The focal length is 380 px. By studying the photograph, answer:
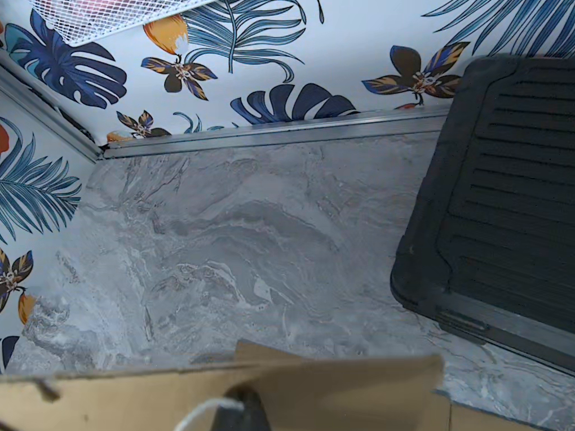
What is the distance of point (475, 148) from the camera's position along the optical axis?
1.356ft

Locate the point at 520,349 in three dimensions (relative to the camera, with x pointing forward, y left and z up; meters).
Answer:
(0.348, -0.193, -0.104)

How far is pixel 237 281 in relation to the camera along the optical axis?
1.742 ft

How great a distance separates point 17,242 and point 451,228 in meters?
0.748

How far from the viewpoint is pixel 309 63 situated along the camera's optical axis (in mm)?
531

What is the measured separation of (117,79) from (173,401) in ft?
2.187

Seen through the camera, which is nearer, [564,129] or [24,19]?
[564,129]

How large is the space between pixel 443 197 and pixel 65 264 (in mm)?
650

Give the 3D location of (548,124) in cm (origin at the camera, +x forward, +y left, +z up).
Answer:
(39.6, -24.9, 8.3)

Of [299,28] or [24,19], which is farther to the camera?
[24,19]

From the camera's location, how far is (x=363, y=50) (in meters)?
0.498

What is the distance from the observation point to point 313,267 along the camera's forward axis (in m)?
0.500

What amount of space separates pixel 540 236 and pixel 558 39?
0.742 feet

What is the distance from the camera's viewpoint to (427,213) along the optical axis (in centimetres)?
40.0

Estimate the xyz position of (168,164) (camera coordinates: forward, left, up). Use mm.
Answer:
(698, 230, 91)

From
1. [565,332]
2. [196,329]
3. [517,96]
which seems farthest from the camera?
[196,329]

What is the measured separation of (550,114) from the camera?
40.0cm

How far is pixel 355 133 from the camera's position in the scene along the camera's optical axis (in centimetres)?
57.6

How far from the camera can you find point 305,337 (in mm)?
465

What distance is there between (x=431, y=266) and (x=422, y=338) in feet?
0.292

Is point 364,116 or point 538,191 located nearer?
point 538,191

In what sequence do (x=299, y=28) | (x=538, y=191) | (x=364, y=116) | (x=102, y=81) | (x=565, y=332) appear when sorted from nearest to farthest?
(x=565, y=332)
(x=538, y=191)
(x=299, y=28)
(x=364, y=116)
(x=102, y=81)

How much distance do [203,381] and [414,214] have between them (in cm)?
35.3
